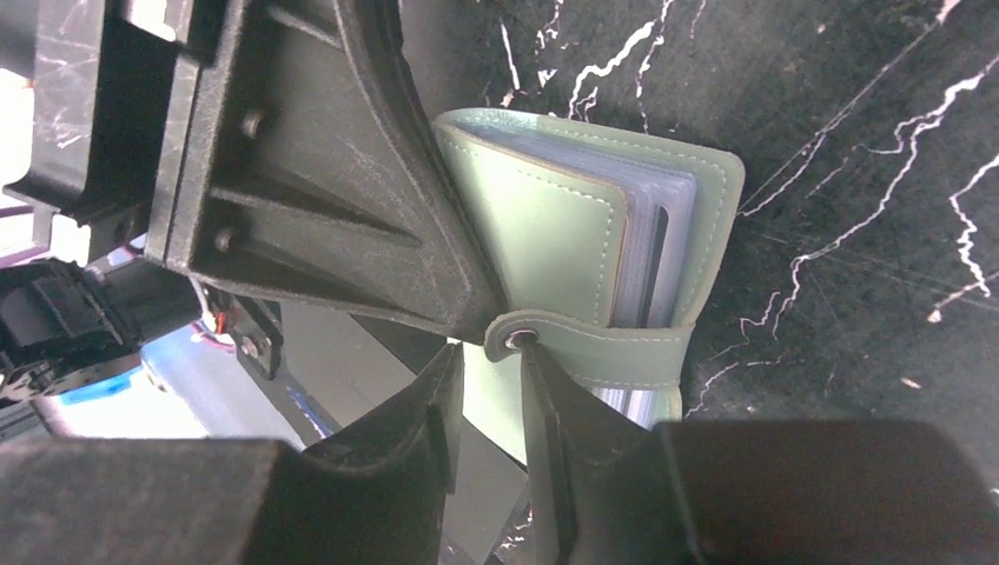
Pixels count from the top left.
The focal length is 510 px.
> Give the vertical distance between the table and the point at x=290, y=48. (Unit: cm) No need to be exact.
6
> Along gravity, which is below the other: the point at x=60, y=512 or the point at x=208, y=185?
point at x=208, y=185
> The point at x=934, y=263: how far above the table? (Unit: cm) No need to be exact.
0
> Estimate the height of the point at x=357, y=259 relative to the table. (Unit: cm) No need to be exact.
6
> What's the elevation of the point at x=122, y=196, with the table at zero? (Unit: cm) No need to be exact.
10
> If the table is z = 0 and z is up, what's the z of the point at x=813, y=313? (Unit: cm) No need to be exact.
0
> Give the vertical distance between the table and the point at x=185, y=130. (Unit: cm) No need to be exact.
8
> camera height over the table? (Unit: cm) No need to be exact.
12
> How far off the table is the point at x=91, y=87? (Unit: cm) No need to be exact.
9
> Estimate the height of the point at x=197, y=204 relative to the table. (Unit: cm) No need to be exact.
8
